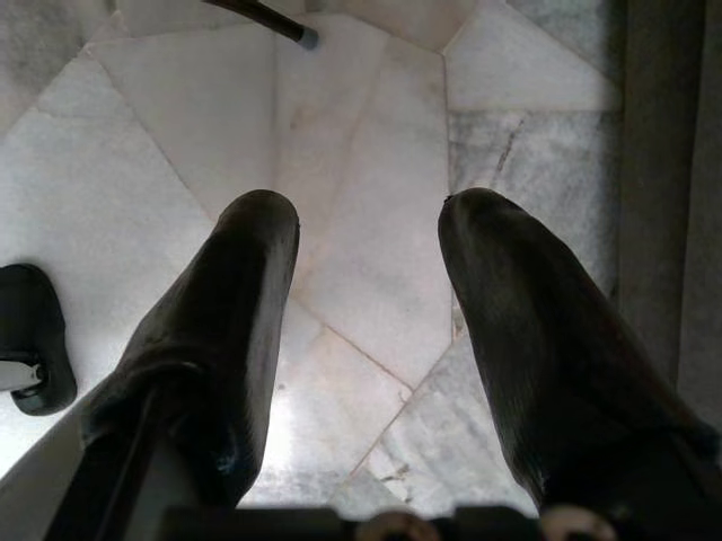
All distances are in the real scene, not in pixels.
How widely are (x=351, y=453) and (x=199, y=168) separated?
1.509 ft

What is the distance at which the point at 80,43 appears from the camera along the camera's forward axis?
58.5cm

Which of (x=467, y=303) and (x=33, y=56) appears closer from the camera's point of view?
(x=467, y=303)

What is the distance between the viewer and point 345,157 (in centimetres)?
63.9

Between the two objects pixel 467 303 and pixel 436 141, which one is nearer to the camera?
pixel 467 303

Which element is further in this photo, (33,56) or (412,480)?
(412,480)

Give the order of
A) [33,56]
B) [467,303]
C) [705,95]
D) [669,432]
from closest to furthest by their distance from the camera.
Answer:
[669,432]
[467,303]
[705,95]
[33,56]

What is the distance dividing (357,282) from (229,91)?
1.027 ft

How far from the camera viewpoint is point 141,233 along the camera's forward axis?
0.604 meters

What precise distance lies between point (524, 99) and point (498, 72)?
56 mm

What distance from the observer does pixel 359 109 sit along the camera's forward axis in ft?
2.095

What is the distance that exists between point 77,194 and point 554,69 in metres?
0.697

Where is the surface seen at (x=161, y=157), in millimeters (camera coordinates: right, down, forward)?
(-262, -138, 604)

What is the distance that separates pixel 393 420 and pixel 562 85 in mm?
564

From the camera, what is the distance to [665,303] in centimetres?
52.8

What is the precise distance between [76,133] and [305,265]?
343 millimetres

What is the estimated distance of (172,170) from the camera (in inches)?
23.87

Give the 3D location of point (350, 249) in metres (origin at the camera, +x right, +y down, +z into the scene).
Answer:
(-0.012, -0.016, 0.645)

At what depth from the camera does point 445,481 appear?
0.684 metres

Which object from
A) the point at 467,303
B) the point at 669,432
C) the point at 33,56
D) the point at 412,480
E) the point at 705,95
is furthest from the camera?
the point at 412,480

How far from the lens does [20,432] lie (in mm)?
584

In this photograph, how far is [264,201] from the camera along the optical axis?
9.4 centimetres

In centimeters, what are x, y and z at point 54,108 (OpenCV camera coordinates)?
(-39.2, -19.5, 58.5)
